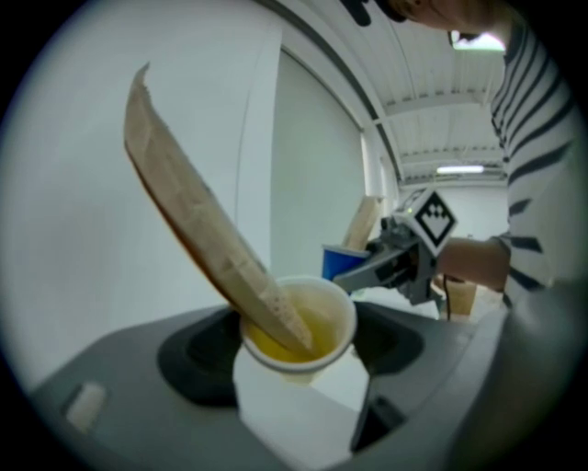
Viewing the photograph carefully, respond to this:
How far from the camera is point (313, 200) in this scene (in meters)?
0.765

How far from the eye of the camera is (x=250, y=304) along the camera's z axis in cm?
6.6

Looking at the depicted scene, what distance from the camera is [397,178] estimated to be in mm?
3210

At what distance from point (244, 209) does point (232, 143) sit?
169mm

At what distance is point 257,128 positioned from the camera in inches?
12.88

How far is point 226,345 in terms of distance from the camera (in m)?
0.070

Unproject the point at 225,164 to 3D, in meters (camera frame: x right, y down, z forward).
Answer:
(-0.161, -0.164, 0.279)

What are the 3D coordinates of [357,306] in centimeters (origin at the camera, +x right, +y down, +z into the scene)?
(4.5, 5.1, 8.8)

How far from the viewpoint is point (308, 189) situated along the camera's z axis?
73.1cm

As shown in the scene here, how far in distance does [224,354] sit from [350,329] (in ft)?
0.274

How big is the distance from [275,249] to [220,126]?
0.457m

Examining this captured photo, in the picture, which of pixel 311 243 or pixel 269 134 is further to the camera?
pixel 311 243

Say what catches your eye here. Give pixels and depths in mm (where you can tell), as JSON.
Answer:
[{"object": "tube", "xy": [198, 220]}, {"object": "yellow cup", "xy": [299, 323], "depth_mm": 82}]

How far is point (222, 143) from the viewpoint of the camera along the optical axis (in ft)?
0.881

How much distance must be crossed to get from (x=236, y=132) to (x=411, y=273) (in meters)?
0.454

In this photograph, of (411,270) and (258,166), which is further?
(258,166)

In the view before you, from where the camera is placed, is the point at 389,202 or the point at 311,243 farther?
the point at 389,202

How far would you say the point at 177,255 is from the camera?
0.220 metres
